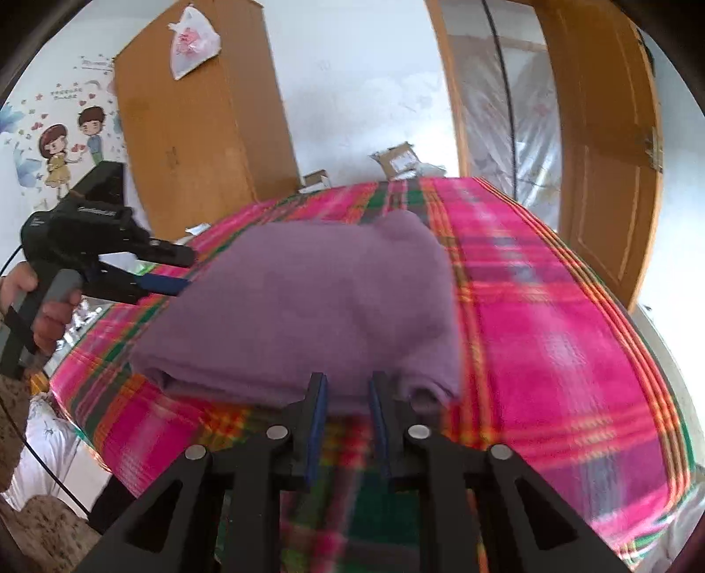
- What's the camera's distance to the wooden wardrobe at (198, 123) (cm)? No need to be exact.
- 89 cm
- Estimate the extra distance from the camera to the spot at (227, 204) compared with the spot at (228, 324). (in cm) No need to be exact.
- 97 cm
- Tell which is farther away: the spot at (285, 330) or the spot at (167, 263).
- the spot at (167, 263)
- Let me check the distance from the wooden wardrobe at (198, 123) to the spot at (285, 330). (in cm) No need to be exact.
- 131 cm
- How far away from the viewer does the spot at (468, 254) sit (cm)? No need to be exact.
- 27 cm
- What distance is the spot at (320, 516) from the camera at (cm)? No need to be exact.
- 10 cm
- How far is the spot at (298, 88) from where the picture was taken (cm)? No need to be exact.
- 120 cm
